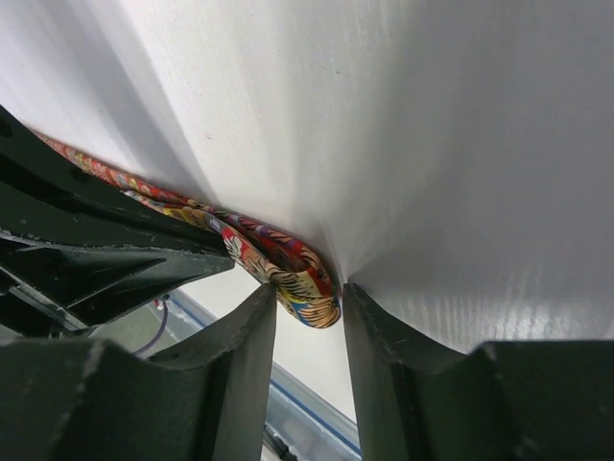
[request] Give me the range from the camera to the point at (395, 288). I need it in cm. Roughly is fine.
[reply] ~14 centimeters
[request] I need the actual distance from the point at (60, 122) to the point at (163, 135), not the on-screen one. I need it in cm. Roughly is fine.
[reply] ~19 centimeters
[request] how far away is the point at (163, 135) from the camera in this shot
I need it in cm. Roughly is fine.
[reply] ~19 centimeters
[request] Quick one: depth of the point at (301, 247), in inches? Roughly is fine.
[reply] ~6 inches
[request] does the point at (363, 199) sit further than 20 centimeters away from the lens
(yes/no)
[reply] no
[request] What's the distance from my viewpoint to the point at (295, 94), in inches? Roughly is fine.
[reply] ~4 inches
